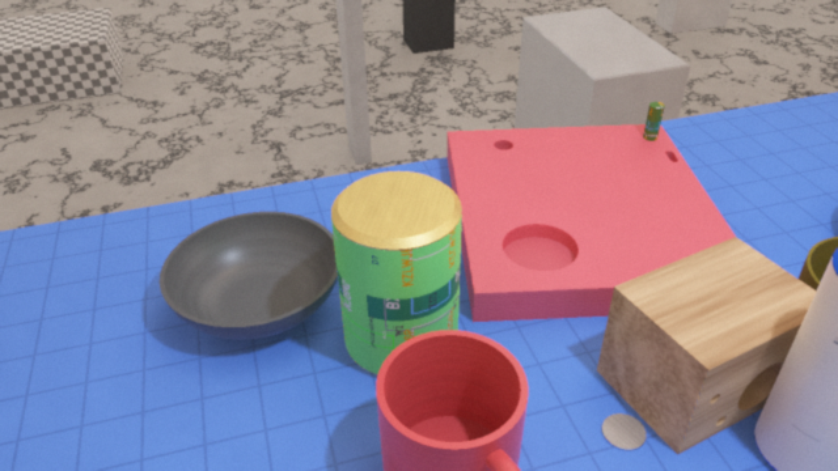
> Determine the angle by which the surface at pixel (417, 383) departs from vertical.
1°.
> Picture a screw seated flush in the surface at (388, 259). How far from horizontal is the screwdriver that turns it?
0°.
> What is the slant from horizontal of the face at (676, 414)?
90°.
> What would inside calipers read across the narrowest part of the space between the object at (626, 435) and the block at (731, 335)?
0.4cm.
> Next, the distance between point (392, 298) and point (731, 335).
18.0cm.
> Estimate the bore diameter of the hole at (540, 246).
5.3cm.
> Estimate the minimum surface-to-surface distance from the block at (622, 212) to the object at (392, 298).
1.3cm.
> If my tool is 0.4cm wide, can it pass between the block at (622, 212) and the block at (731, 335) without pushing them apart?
Yes.
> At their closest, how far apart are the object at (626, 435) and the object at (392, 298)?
10.0cm.
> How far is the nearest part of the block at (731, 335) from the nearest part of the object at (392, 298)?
8.9cm.
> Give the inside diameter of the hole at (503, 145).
1.7cm.
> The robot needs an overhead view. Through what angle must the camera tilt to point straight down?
52°.
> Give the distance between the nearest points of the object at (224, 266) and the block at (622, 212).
8.7cm.
